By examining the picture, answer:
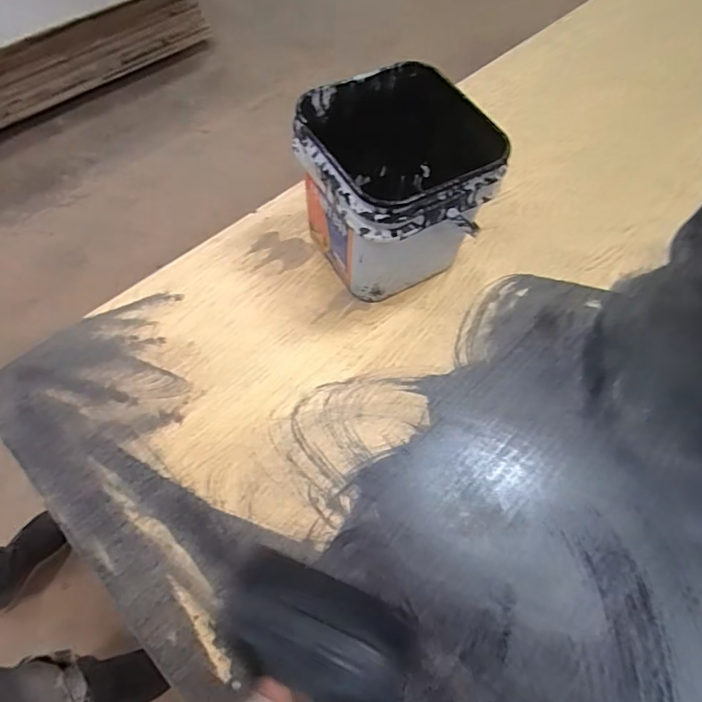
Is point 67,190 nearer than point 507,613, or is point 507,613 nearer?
point 507,613

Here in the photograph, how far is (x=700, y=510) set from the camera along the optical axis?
22.72 inches

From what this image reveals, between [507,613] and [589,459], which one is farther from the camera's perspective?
[589,459]

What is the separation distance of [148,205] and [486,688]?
1.620 meters

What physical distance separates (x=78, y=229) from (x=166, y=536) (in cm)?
133.9

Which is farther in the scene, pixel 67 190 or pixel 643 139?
pixel 67 190

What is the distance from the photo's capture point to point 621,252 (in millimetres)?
757

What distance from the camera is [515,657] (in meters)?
0.500

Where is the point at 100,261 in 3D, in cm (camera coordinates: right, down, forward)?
(-75.5, -27.0, 152.1)

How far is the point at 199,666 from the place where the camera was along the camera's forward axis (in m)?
0.486

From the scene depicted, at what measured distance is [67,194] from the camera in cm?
160.4

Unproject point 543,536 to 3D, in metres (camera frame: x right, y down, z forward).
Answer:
(0.214, 0.206, 0.557)

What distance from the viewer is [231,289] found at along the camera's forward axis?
2.260 ft

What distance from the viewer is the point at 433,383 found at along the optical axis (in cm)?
64.0

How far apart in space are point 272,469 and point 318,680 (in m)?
0.209

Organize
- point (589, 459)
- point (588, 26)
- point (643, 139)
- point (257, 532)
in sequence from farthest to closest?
point (588, 26) → point (643, 139) → point (589, 459) → point (257, 532)

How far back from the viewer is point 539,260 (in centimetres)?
75.0

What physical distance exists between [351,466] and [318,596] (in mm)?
139

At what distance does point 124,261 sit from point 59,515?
1.153 m

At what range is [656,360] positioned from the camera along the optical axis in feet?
2.193

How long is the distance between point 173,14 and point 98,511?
199.5 centimetres

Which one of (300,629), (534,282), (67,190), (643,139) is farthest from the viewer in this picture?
(67,190)

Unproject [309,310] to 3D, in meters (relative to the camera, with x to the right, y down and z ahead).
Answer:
(-0.056, -0.056, 0.678)
